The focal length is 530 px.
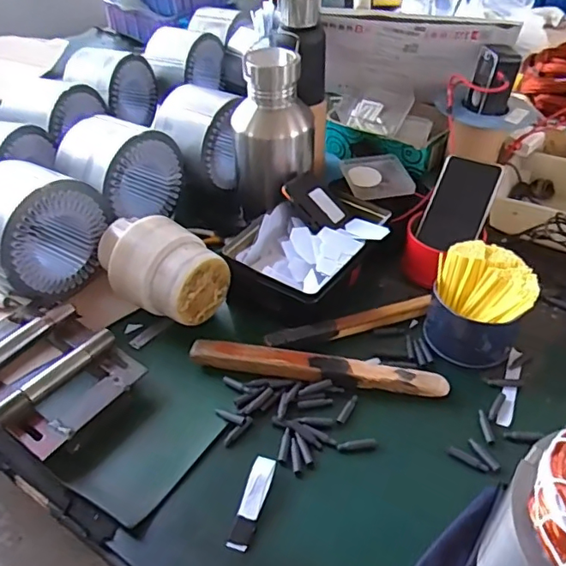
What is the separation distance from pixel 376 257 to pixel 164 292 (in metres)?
0.321

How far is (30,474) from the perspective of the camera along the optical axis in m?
0.522

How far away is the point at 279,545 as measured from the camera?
45.5 cm

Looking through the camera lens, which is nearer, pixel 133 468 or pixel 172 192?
pixel 133 468

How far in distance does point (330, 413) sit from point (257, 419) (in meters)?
0.077

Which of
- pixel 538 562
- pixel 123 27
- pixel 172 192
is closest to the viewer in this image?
pixel 538 562

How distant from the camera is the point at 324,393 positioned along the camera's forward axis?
0.570 m

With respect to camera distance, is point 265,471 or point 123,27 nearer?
point 265,471

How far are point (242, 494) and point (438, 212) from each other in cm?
45.9

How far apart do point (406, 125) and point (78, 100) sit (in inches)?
21.98

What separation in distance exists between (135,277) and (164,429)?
0.582ft

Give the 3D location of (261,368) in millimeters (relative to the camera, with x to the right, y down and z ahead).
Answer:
(-23, 93, 577)

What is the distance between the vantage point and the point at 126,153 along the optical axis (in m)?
0.718

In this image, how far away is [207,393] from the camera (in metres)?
0.577

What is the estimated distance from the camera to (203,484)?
19.66 inches

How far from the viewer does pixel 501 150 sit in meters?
0.863

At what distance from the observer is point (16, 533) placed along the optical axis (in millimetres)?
1237

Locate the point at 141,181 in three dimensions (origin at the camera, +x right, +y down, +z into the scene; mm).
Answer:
(-204, -147, 764)

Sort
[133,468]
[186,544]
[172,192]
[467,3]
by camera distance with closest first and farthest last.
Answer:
[186,544]
[133,468]
[172,192]
[467,3]

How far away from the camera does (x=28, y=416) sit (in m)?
0.523

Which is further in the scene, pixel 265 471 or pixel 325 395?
pixel 325 395

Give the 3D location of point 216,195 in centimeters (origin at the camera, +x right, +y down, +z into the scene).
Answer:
(-10.7, -14.1, 85.0)

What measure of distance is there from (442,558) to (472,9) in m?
1.399
